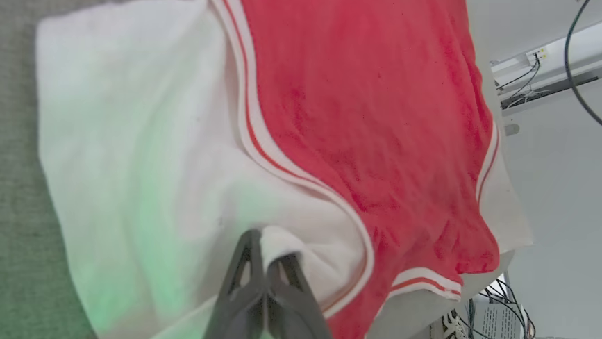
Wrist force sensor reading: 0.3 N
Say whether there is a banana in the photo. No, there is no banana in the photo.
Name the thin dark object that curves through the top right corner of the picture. A black cable.
Point [326, 19]: more than 80 mm from the lens or not? Yes or no? yes
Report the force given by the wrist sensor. The wrist sensor reads 0.3 N.
Under 2000 mm from the camera, the point near [446, 337]? Yes or no? yes
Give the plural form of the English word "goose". The plural of "goose" is "geese".
How far does point [98, 253] sit from point [326, 19]? Answer in a sentence. My estimate is 153 mm.
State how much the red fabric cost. Can't tell from the photo.
Let me know the depth of point [593, 209]. Tell me briefly. Roughly 1260 mm.
